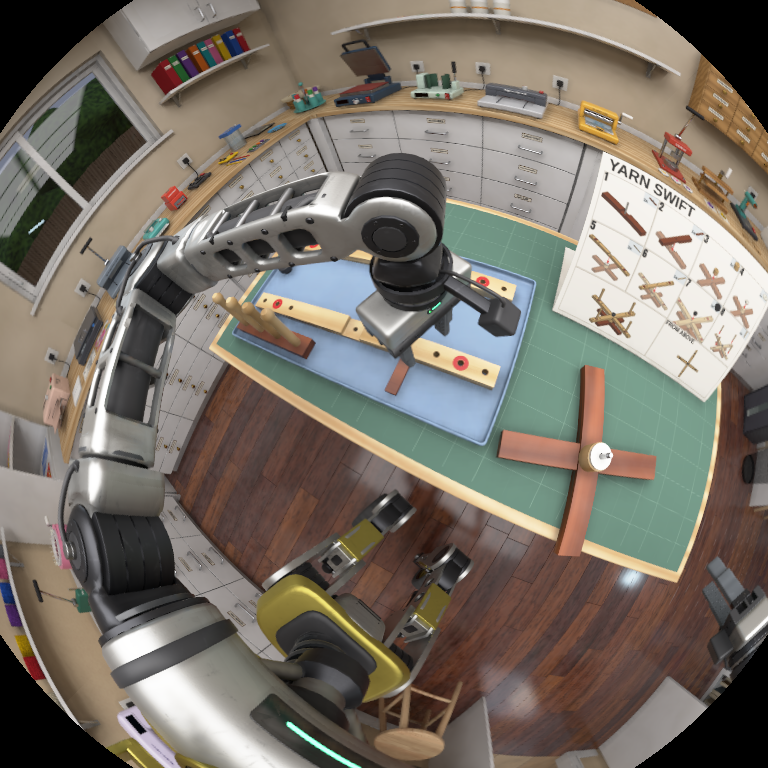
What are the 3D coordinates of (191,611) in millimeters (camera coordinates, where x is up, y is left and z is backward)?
(-158, 134, -111)

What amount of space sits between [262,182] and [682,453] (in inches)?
77.79

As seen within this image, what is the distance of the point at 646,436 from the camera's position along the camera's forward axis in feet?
1.05

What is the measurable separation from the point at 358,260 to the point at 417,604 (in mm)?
772

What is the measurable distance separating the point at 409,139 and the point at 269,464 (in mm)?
1938

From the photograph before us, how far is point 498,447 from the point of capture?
375 mm

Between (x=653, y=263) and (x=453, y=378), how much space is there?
1.329 feet

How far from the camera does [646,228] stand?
236mm

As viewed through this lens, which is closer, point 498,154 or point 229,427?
point 498,154

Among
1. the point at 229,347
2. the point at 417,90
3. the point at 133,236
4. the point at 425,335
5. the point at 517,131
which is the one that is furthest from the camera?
the point at 133,236

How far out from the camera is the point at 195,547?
106.5 cm

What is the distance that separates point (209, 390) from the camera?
1567 millimetres

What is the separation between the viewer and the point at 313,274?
0.55m

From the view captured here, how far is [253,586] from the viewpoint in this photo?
106.8 centimetres

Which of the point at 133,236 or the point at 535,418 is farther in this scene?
the point at 133,236

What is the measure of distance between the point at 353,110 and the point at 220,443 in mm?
2093

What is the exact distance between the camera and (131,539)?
12.6 centimetres

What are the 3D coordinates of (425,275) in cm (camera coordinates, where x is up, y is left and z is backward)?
(7.6, -2.9, -18.3)

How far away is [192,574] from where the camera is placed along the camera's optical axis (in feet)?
2.83

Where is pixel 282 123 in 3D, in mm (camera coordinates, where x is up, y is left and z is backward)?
(1649, 643, -1107)

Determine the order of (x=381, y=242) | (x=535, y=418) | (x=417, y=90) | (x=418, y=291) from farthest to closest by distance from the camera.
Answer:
(x=417, y=90) > (x=535, y=418) > (x=418, y=291) > (x=381, y=242)

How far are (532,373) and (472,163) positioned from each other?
1.33 metres

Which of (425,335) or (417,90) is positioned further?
(417,90)
